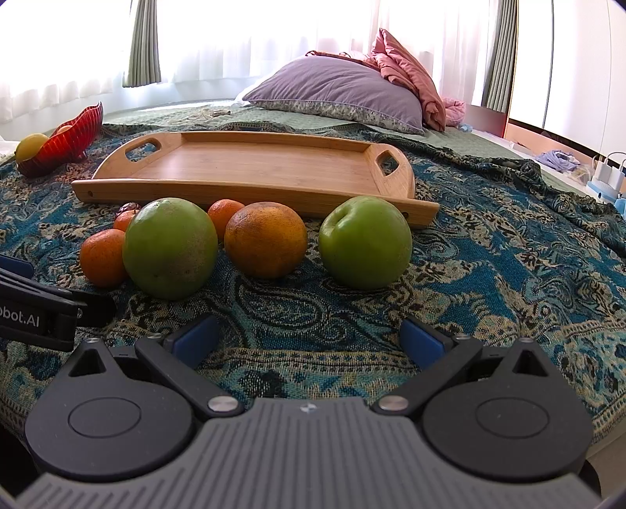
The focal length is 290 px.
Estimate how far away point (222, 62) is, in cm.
143.4
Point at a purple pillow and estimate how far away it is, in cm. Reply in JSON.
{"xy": [331, 87], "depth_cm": 89.3}
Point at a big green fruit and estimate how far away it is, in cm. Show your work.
Pixel: (366, 242)
Opposite edges: (333, 276), (399, 211)
Span in pixels = √((399 − 333)² + (276 − 211)²) = 93 px
True span ≈ 5.4 cm
Distance from the camera = focal length × true span ÷ span in pixels = 290 × 5.4 ÷ 93 = 16.8 cm
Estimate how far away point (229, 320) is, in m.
0.15
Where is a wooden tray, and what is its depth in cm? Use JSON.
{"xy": [309, 174], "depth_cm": 32.5}
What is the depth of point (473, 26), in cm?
115.0
